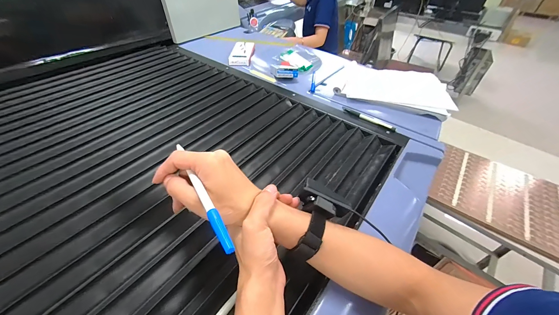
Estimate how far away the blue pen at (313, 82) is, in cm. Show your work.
Opposite edges: (315, 72), (311, 93)
Physical size across the view ≈ 6.9 cm
Size in the image = √((315 − 311)² + (93 − 72)²) = 21 px
Focal length ≈ 230 px
Depth = focal length × physical size ÷ size in the image = 230 × 6.9 ÷ 21 = 75.6 cm
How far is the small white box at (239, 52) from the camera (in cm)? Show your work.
Opposite edges: (229, 54), (253, 54)
Physical size across the view ≈ 8.7 cm
Size in the image = 253 − 229 = 24 px
Depth = focal length × physical size ÷ size in the image = 230 × 8.7 ÷ 24 = 83.4 cm
